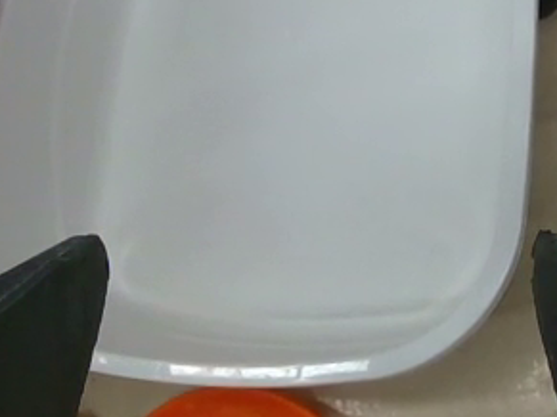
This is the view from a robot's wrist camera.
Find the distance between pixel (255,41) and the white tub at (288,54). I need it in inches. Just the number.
1.0
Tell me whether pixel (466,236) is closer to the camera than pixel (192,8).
yep
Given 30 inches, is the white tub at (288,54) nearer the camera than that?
yep
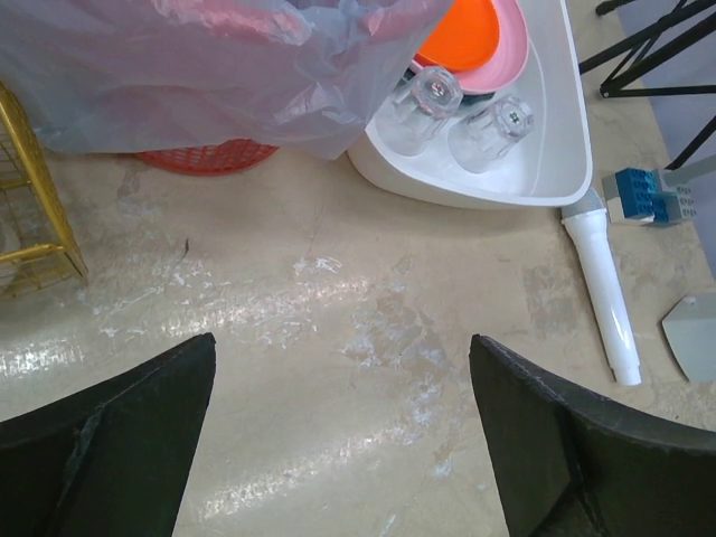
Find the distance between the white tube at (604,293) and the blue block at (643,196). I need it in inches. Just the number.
6.2
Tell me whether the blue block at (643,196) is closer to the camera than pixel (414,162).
nope
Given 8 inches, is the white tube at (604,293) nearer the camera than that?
nope
